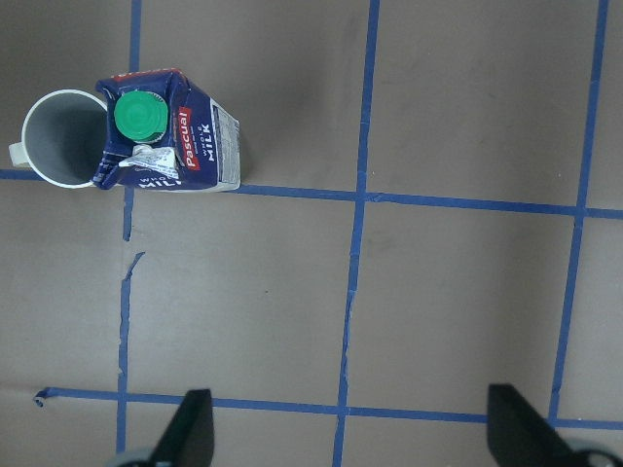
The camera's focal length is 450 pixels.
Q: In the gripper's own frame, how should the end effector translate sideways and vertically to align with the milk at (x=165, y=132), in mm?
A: 105 mm to the left and 110 mm up
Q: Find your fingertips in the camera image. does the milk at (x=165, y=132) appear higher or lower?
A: higher
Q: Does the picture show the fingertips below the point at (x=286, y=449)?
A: no
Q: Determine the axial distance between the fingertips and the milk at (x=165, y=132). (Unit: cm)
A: 13.1 cm
